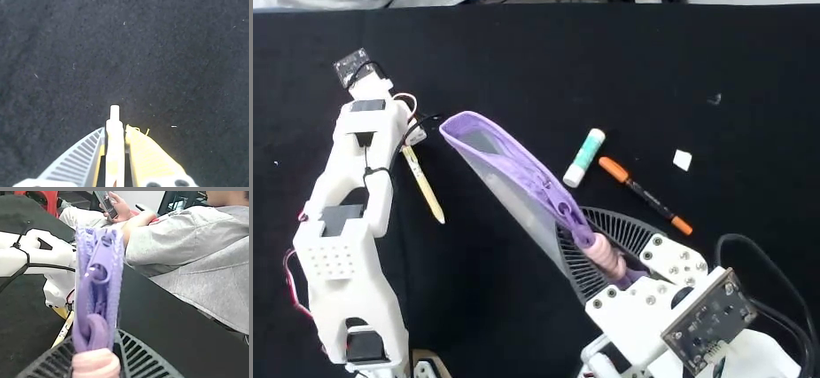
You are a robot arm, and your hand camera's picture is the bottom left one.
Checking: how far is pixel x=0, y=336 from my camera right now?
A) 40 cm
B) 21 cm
A)
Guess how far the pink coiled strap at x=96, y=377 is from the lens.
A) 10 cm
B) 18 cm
A)
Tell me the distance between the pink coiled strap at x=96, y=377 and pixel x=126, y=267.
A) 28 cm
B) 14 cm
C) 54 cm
C)
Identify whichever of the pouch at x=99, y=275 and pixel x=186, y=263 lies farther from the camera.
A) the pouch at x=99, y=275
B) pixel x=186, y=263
B)
